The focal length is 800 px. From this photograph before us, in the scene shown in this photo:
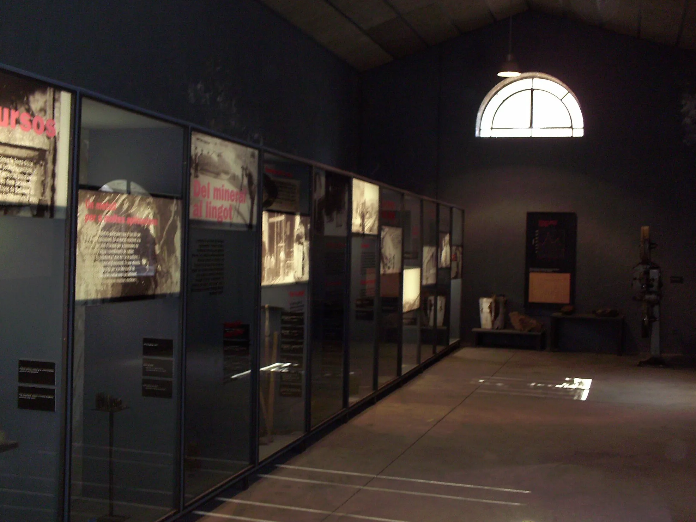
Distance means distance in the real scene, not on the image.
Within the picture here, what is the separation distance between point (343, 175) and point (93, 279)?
3540 mm

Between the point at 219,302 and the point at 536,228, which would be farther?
the point at 536,228

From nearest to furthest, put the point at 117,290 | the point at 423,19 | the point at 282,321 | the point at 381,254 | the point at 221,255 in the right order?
the point at 117,290, the point at 221,255, the point at 282,321, the point at 381,254, the point at 423,19

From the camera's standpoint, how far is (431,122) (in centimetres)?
1346

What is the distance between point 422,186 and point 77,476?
1005 cm

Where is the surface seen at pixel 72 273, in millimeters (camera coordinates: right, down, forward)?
(-1133, 53, 3271)

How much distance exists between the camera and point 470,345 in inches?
516

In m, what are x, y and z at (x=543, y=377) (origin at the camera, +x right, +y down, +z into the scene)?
(2.45, 1.46, 9.97)

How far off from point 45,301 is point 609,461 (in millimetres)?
4448

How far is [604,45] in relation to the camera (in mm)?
12574

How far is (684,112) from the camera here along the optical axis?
1218cm

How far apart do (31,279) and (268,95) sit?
21.7 ft

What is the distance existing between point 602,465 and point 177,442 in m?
3.36

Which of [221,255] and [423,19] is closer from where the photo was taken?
[221,255]

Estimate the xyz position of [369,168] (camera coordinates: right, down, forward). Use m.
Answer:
(0.37, -1.60, 13.77)

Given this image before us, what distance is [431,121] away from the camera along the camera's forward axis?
44.2 ft

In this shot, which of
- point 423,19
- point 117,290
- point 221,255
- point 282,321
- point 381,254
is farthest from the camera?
point 423,19

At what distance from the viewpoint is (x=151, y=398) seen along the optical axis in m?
4.19

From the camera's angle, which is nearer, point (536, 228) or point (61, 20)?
point (61, 20)

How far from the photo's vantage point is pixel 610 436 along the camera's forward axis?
689cm

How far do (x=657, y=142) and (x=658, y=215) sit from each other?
1.13 metres

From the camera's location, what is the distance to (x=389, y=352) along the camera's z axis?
857cm

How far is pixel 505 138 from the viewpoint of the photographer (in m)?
13.1
